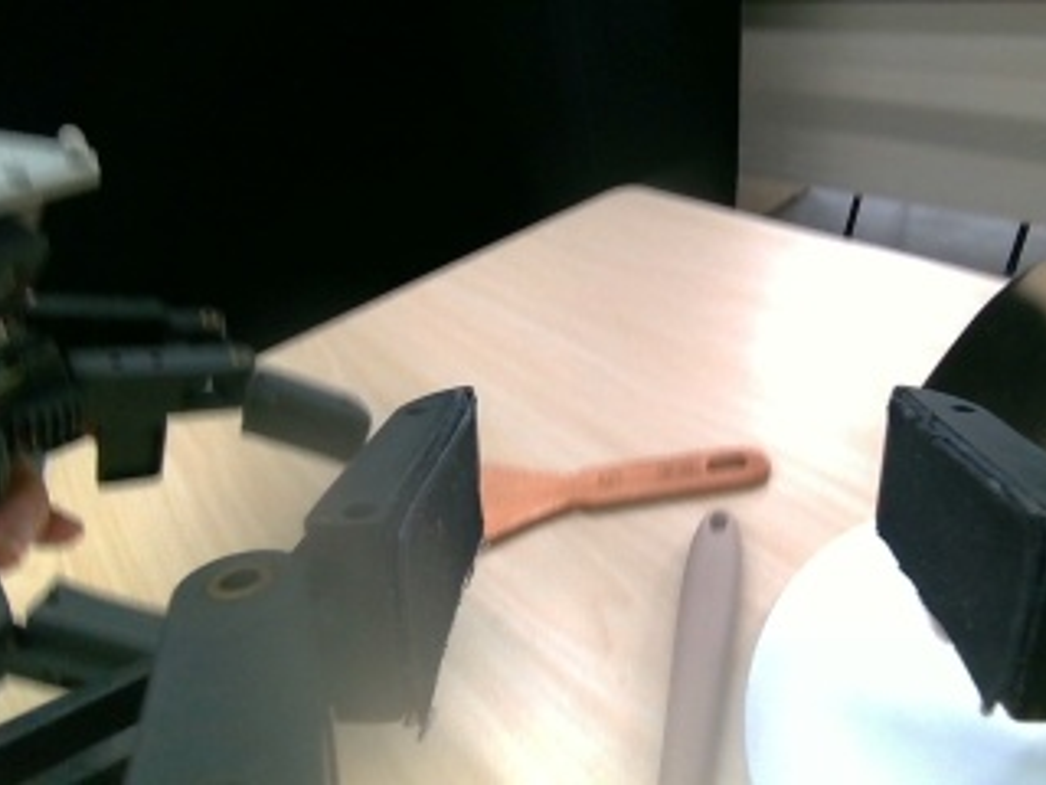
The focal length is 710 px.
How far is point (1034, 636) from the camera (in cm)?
6.7
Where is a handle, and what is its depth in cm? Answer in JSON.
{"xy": [710, 469], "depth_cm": 34.9}
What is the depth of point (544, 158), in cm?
151.2
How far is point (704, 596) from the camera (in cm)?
27.4
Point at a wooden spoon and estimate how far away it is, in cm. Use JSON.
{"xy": [527, 495], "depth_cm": 34.8}
